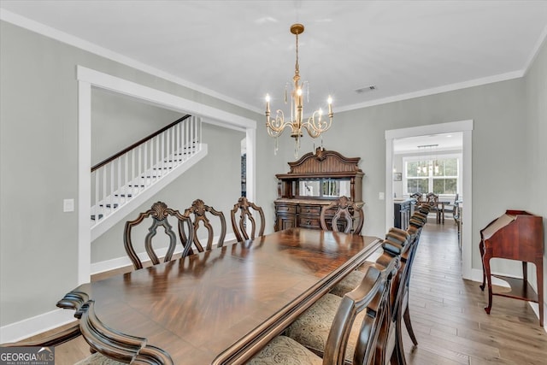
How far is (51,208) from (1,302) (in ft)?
2.66

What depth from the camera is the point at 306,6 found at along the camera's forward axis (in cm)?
206

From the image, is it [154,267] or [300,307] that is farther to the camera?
[154,267]

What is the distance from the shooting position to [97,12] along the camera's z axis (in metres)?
2.18

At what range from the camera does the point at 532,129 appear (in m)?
2.94

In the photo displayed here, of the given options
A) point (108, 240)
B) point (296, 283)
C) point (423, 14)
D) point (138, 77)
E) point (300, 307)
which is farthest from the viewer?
point (108, 240)

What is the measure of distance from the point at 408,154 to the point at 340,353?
11.0m

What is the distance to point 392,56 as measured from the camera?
9.48 ft

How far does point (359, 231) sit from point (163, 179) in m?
3.31

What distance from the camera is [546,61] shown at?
8.02 ft

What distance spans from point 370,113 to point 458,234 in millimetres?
4062

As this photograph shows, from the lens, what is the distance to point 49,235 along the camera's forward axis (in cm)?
241

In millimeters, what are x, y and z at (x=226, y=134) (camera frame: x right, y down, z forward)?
(-1093, -1103, 6023)

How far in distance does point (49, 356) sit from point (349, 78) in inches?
147

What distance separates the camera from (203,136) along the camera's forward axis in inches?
217

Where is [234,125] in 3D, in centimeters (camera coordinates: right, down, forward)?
(-67, -99, 450)

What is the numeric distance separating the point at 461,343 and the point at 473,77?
3.18m

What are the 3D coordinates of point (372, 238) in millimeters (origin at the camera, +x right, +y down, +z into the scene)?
(996, 561, 2639)

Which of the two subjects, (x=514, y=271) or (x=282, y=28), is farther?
(x=514, y=271)

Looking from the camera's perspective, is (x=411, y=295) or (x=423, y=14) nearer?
(x=423, y=14)

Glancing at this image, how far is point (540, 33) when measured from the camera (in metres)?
2.44

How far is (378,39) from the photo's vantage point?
254 centimetres

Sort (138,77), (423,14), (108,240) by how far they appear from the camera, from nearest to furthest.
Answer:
(423,14) < (138,77) < (108,240)
